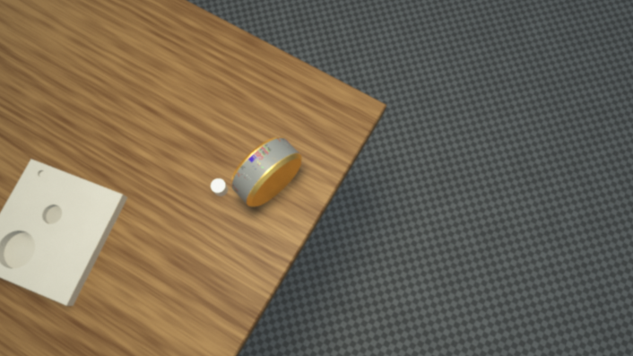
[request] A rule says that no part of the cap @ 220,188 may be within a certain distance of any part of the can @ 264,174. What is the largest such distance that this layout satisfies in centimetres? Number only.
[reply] 2
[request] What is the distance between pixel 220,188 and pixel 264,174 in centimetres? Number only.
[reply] 9
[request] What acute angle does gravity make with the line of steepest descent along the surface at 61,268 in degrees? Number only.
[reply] 90
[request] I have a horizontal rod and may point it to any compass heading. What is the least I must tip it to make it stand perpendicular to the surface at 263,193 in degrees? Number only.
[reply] 0
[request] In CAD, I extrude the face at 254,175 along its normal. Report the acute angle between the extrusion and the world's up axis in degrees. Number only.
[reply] 25
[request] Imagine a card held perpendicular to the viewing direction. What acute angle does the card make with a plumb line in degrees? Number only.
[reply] 72
